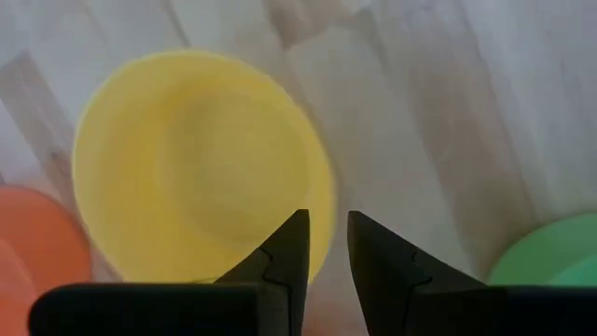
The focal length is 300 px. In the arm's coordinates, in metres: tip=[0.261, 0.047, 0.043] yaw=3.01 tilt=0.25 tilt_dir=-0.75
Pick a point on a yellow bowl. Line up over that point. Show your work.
Yellow bowl: at (201, 162)
Spot straight below the gripper: (343, 181)
Error right in the image ≈ -0.081 m
Error up in the image ≈ 0.008 m
Image right, in the arm's axes = (cos(yaw), sin(yaw)) = (cos(3.01), sin(3.01)) = (-0.991, 0.131)
Image up, in the arm's axes = (-sin(yaw), cos(yaw)) = (-0.131, -0.991)
Move = error right · image right + error up · image up = -0.081 · (-0.991, 0.131) + 0.008 · (-0.131, -0.991) = (0.079, -0.019) m
New position = tip + move = (0.261, 0.047) + (0.079, -0.019) = (0.340, 0.028) m
Distance to move = √(0.079² + (-0.019)²) = 0.081 m
Already lined up (within 0.02 m)? 0.081 ≥ 0.02, so no
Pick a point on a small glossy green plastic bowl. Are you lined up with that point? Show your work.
Small glossy green plastic bowl: at (552, 257)
Spot straight below the gripper: (343, 181)
Error right in the image ≈ 0.087 m
Error up in the image ≈ -0.020 m
Image right, in the arm's axes = (cos(yaw), sin(yaw)) = (cos(3.01), sin(3.01)) = (-0.991, 0.131)
Image up, in the arm's axes = (-sin(yaw), cos(yaw)) = (-0.131, -0.991)
Move = error right · image right + error up · image up = 0.087 · (-0.991, 0.131) + (-0.020) · (-0.131, -0.991) = (-0.084, 0.031) m
New position = tip + move = (0.261, 0.047) + (-0.084, 0.031) = (0.177, 0.078) m
Distance to move = √((-0.084)² + 0.031²) = 0.090 m
Lined up (within 0.02 m)? 0.090 ≥ 0.02, so no
